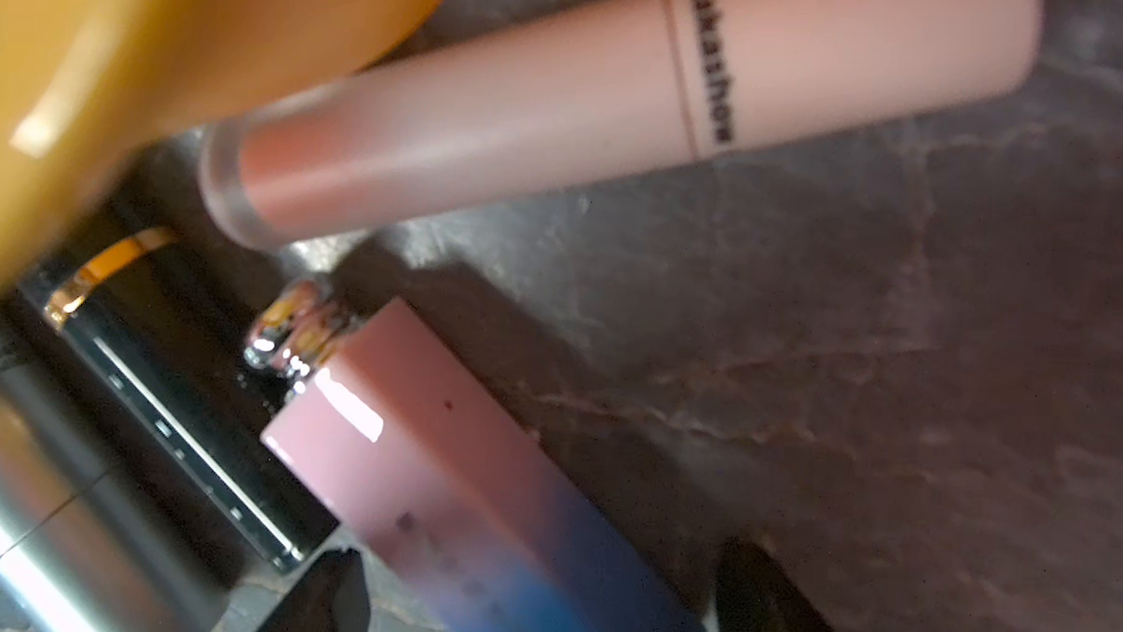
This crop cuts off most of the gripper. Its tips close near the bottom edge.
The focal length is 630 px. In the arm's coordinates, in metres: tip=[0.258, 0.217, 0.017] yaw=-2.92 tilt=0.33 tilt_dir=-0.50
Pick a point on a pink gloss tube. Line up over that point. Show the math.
Pink gloss tube: at (883, 20)
Spot straight below the gripper: (536, 590)
Gap right in the image ≈ 0.036 m
Gap up in the image ≈ 0.076 m
Image right, in the arm's axes = (cos(yaw), sin(yaw)) = (cos(-2.92), sin(-2.92)) = (-0.976, -0.220)
Image up, in the arm's axes = (-sin(yaw), cos(yaw)) = (0.220, -0.976)
Move = gap right × image right + gap up × image up = 0.036 × (-0.976, -0.220) + 0.076 × (0.220, -0.976) = (-0.018, -0.082) m
Goal = tip + move = (0.258, 0.217) + (-0.018, -0.082) = (0.240, 0.135) m
Length of the move = √((-0.018)² + (-0.082)²) = 0.084 m
Lined up before moving (within 0.02 m)? 0.084 ≥ 0.02, so no
